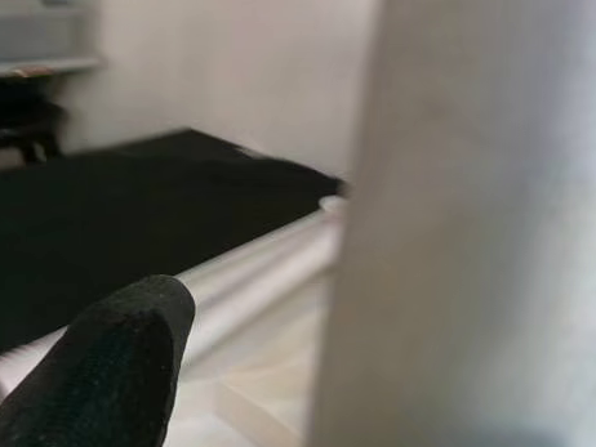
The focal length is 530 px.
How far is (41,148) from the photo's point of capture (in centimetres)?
87.5

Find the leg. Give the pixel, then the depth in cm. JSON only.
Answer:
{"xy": [510, 222], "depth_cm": 4.3}

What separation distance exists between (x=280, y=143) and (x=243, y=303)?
0.417 meters

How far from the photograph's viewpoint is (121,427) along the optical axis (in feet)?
0.217

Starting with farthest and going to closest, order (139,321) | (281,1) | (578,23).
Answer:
1. (281,1)
2. (139,321)
3. (578,23)

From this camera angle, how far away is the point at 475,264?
0.044 meters

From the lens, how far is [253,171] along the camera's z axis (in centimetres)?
78.3

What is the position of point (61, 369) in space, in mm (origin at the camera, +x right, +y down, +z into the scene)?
(-30, 18, 67)

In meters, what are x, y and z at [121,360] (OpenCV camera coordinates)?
(-0.023, 0.018, 0.069)

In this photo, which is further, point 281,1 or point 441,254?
point 281,1

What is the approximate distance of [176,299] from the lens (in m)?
0.090

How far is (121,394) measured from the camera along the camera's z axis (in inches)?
2.63

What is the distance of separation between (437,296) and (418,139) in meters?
0.014

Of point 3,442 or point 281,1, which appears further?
point 281,1

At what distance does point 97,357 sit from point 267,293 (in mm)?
396

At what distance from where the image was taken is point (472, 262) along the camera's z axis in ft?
0.144

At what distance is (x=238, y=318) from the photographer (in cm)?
43.4

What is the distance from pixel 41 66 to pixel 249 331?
0.627m
